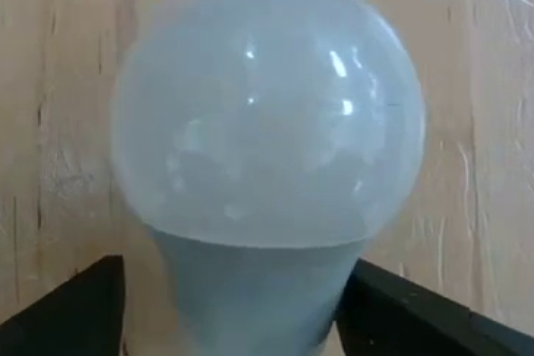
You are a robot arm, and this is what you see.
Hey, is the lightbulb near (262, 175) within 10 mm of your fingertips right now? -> no
